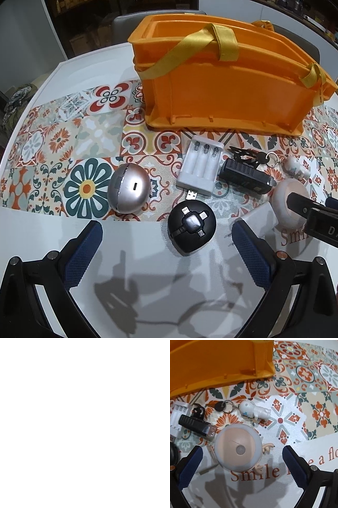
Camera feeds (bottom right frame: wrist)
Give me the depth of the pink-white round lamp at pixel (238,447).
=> 13.1 centimeters.
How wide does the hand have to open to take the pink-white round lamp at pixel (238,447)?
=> 6.9 centimeters.
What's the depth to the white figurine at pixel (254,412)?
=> 15.4 centimeters.
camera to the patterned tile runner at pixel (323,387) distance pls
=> 17.3 centimeters.
